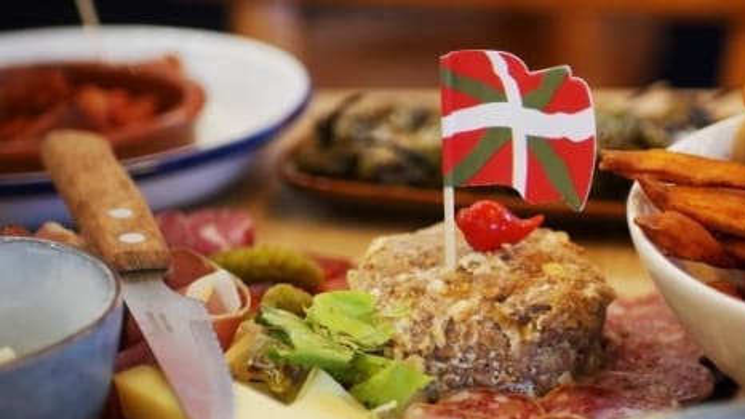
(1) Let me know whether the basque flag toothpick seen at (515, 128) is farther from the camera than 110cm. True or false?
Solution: false
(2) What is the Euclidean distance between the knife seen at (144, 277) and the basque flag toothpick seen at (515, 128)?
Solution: 10.3cm
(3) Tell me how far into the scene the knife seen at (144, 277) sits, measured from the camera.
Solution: 52.8cm
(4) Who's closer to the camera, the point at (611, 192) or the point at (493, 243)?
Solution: the point at (493, 243)
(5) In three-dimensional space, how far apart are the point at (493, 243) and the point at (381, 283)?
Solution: 3.2cm
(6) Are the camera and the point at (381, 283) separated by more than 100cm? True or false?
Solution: false
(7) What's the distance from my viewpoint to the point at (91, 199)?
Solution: 56.5cm
